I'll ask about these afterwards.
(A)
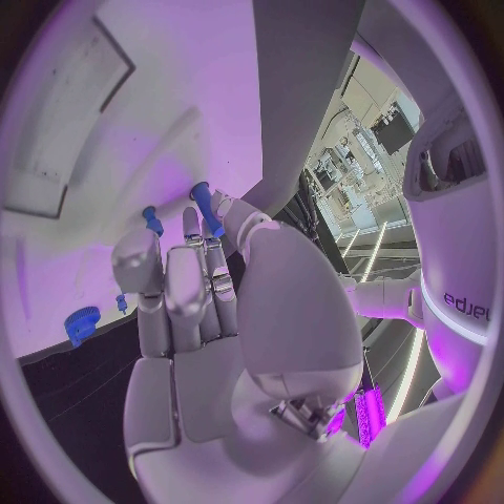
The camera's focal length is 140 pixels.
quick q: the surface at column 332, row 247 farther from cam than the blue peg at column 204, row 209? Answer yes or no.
yes
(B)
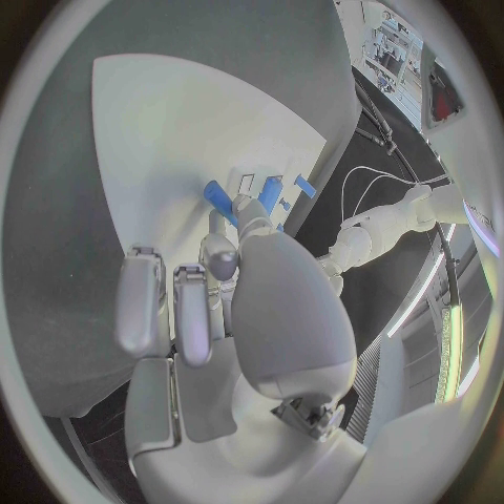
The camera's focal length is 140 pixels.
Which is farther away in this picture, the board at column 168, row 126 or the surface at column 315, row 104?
the surface at column 315, row 104
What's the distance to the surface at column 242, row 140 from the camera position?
117 millimeters
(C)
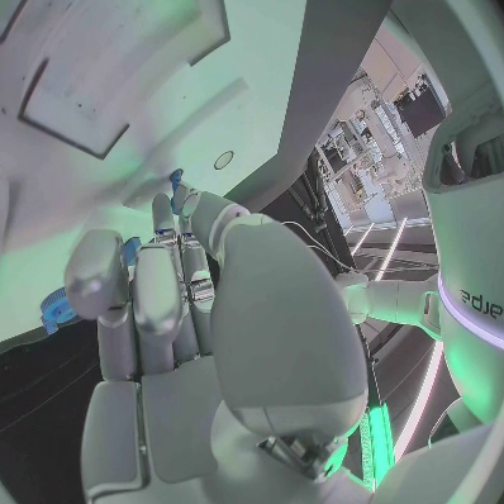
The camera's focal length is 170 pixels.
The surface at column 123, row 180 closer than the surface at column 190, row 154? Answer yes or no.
yes
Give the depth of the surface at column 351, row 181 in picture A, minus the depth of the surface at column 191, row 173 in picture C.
2611 millimeters
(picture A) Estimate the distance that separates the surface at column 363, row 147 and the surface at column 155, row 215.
3224 millimeters
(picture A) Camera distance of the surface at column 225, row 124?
96 millimeters
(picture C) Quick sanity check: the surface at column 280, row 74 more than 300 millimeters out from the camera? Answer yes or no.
no
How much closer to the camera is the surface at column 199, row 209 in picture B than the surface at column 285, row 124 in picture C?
57 millimeters
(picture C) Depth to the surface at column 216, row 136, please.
124 millimeters
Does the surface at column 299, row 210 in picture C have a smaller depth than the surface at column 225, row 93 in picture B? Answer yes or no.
no
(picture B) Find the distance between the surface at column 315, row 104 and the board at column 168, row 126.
214 millimeters
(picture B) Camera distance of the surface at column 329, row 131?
254 millimeters
